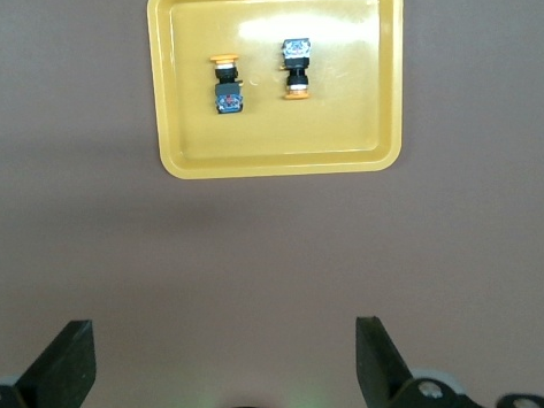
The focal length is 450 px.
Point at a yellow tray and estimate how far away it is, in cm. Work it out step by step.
Location: (342, 129)
Opposite edges: (154, 82), (402, 68)
Size in the image = √((402 − 154)² + (82 − 68)²) = 248 px
Real size ≈ 33.5 cm
Depth = focal length × real size / size in the image = 450 × 33.5 / 248 = 60.8 cm
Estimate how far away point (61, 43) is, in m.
0.619
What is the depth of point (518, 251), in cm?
65.9
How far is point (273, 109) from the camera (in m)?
0.630
